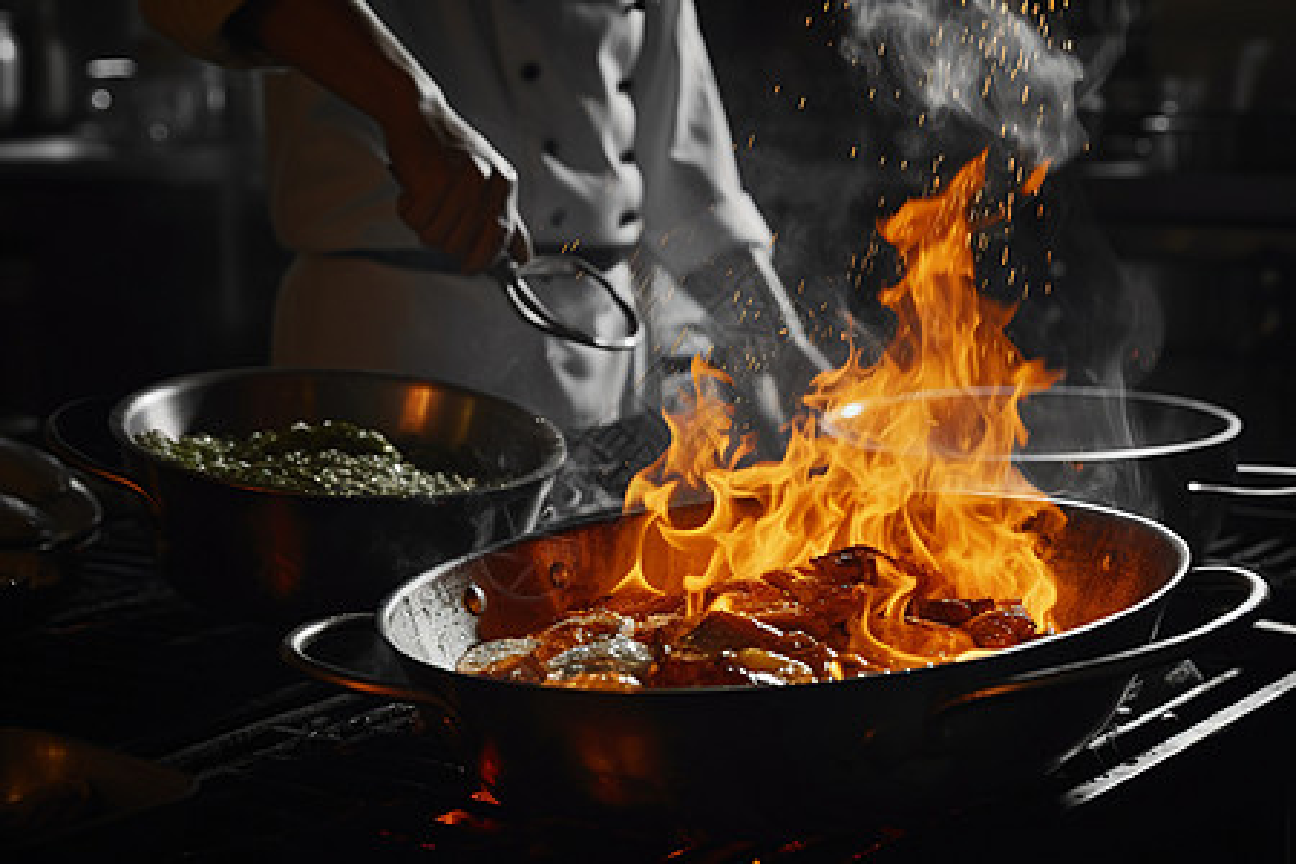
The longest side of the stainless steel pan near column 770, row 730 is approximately 0.4 m.
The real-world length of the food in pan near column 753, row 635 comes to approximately 0.3 m.
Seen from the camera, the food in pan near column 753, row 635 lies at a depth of 1.2 m.
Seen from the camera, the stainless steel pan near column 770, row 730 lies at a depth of 1.1 m.
